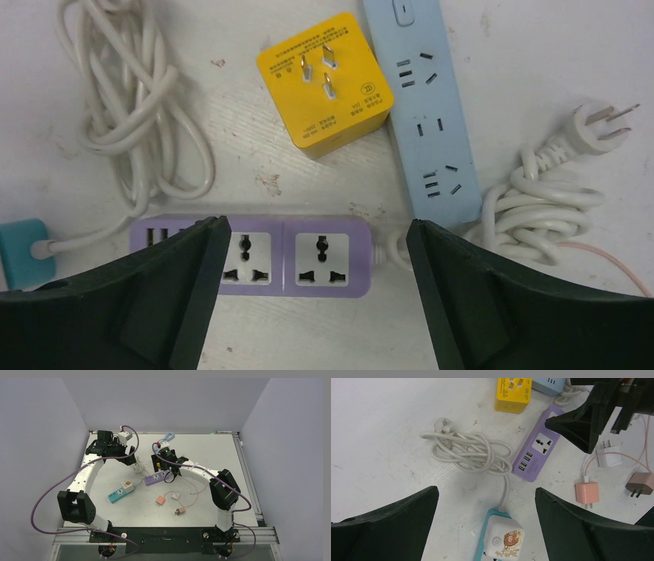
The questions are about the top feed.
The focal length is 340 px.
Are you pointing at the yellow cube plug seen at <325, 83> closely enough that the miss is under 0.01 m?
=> No
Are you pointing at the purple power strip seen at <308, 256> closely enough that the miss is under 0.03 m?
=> No
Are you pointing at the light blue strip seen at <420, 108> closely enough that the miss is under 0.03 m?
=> No
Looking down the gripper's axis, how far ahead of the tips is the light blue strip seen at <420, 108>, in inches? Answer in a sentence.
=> The axial distance from the jaws to the light blue strip seen at <420, 108> is 3.3 in.
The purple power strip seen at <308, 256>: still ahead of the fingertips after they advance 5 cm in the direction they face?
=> No
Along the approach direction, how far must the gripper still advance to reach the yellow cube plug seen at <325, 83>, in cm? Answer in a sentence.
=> Only counting the approach direction, the yellow cube plug seen at <325, 83> is forward of the fingertip plane by 7.5 cm.
